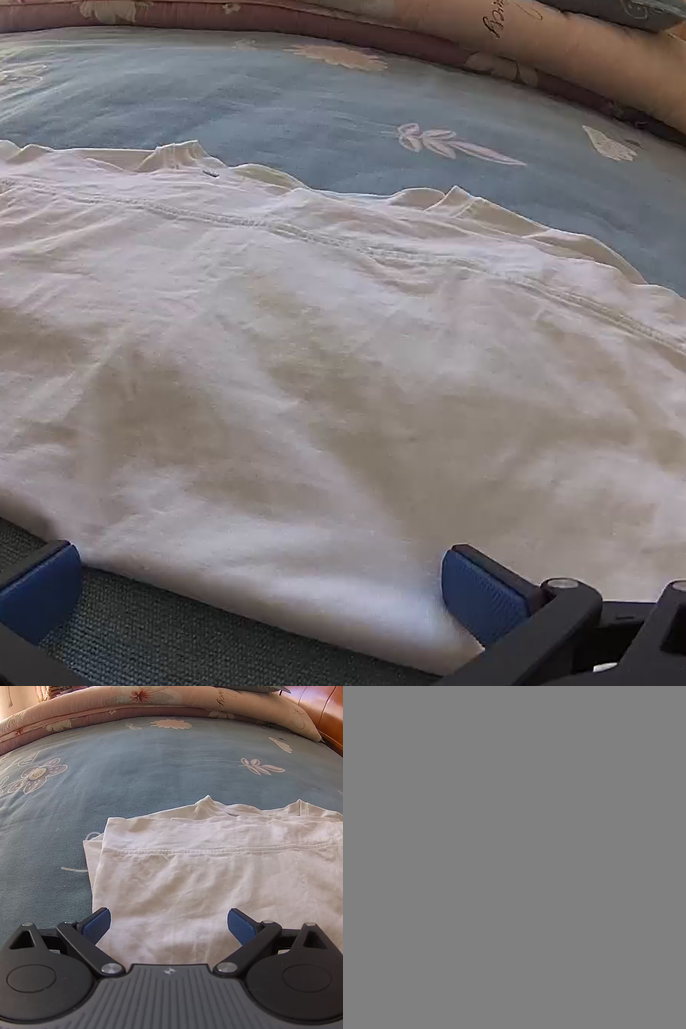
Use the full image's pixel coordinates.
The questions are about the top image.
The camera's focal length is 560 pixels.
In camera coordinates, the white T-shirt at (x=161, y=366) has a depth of 18.6cm.
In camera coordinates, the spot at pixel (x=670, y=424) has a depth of 18.1cm.
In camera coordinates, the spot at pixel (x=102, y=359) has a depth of 18.9cm.
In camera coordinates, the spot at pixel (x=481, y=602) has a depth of 10.7cm.
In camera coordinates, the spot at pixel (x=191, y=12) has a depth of 88.7cm.
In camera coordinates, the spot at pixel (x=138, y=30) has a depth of 85.8cm.
